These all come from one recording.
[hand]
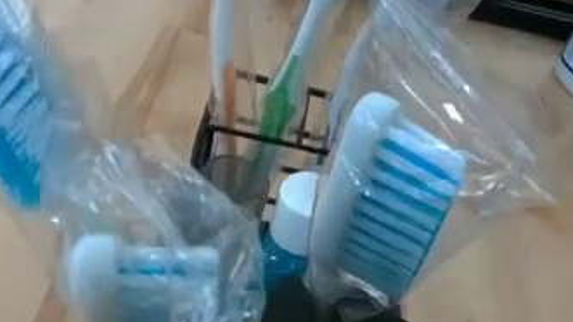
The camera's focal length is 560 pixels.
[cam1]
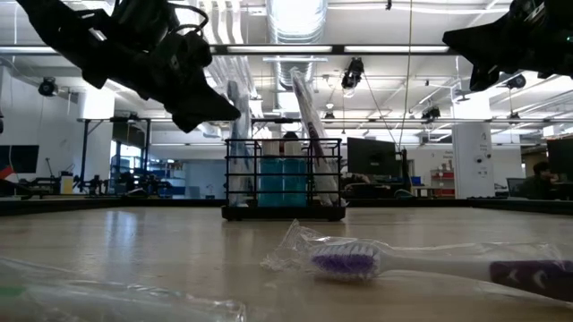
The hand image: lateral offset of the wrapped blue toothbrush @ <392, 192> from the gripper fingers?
Right by 1.1 cm.
